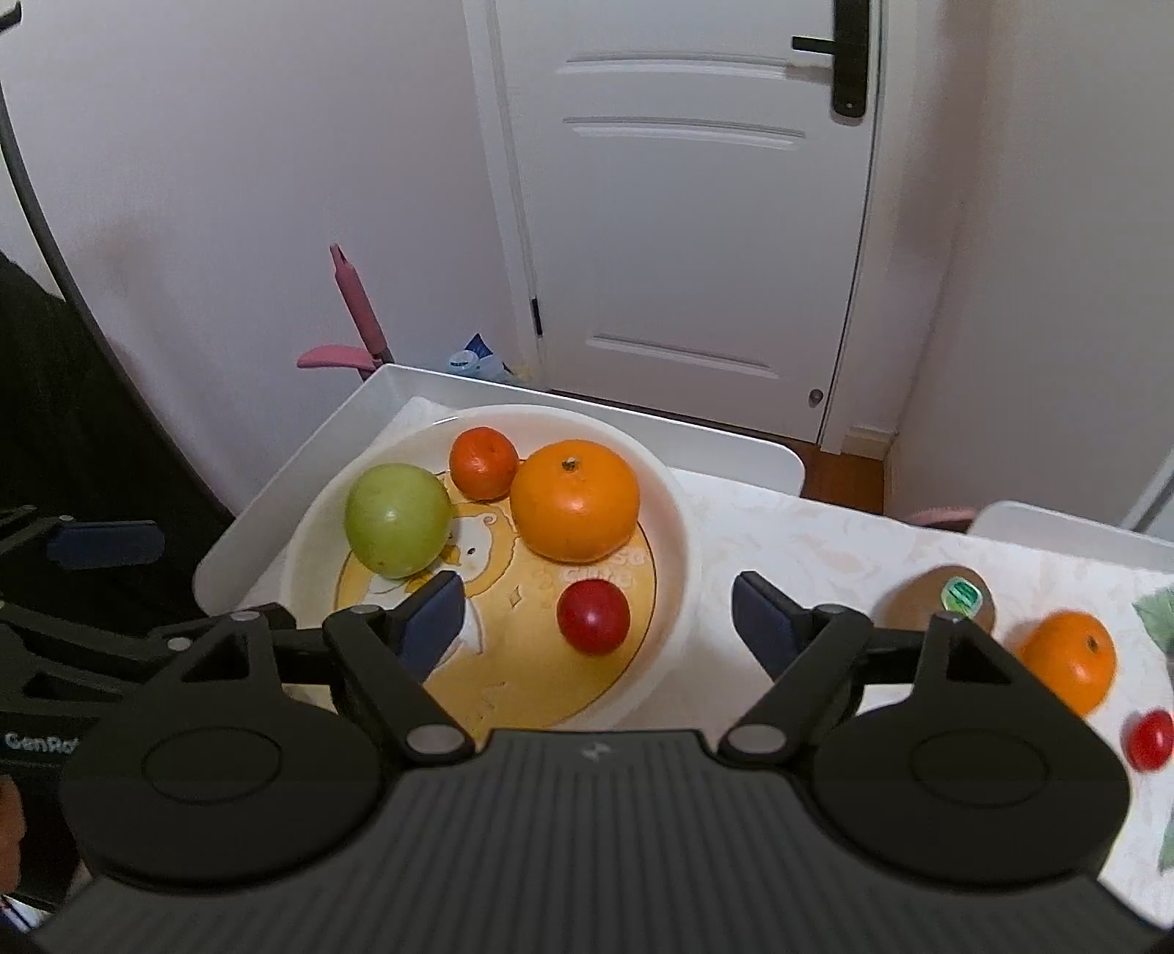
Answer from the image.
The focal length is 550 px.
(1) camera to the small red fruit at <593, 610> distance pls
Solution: approximately 218 mm
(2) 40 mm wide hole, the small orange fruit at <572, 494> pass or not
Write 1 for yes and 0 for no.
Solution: 0
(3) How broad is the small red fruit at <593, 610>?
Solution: approximately 31 mm
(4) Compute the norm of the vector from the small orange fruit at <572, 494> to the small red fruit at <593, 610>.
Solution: approximately 51 mm
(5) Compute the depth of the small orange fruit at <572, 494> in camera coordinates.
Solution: approximately 237 mm
